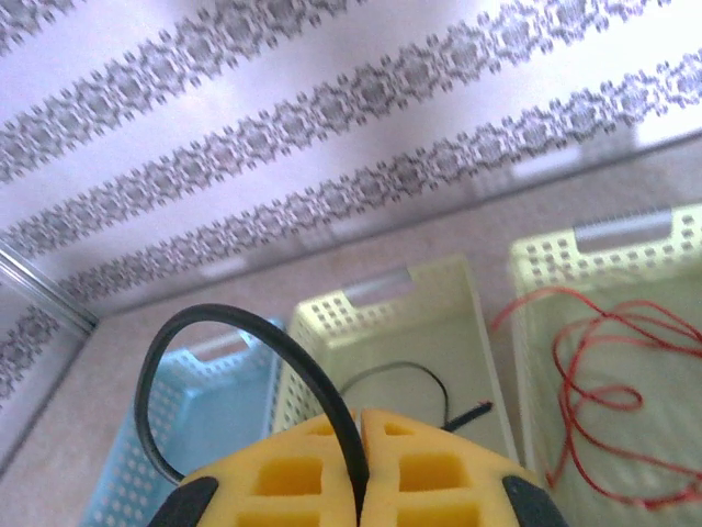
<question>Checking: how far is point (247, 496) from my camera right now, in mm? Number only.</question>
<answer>60</answer>
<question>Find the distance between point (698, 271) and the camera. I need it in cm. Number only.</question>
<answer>41.1</answer>
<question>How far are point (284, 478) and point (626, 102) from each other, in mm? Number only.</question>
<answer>630</answer>
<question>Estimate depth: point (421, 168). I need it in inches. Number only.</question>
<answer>24.5</answer>
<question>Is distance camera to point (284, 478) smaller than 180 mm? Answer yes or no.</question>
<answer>Yes.</answer>
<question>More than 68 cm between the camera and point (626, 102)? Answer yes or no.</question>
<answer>No.</answer>
